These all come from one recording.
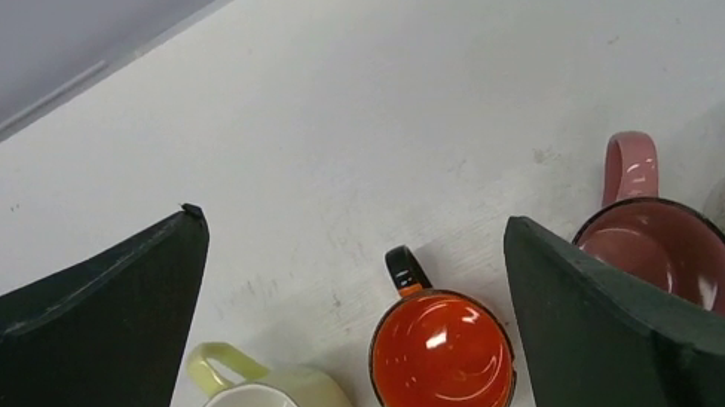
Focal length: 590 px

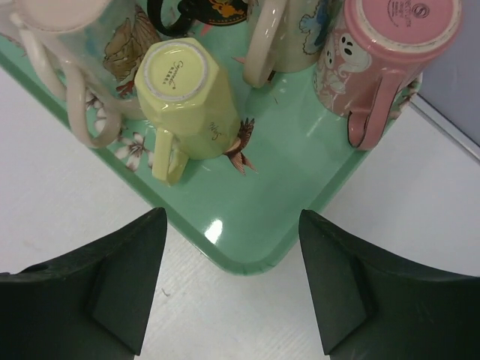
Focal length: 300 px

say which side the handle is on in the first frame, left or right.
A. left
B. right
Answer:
B
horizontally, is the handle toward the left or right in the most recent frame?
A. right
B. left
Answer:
A
